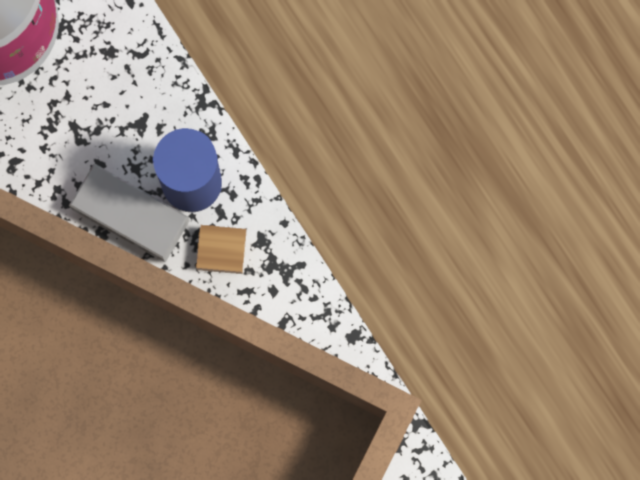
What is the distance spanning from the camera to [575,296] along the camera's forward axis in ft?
7.00

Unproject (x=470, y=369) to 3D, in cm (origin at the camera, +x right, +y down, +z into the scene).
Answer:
(11.6, 10.0, 212.6)

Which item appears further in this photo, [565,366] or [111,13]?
[565,366]

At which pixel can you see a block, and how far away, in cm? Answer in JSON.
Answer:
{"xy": [129, 212], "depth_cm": 136.6}

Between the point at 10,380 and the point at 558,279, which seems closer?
the point at 10,380

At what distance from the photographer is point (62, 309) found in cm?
137.6

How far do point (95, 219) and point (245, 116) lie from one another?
0.79 m

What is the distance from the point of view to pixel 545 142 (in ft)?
7.04

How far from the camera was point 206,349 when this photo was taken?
137.4 cm

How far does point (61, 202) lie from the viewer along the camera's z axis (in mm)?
1385

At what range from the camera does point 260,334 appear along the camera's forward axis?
130.3 cm

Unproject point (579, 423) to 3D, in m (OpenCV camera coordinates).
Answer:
(0.200, 0.141, 2.122)

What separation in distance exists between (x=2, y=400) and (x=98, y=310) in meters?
0.07

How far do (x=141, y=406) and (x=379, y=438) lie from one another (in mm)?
138

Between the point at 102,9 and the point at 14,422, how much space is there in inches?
8.41

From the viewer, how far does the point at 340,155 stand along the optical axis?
7.036ft

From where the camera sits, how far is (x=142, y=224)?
1.36 metres
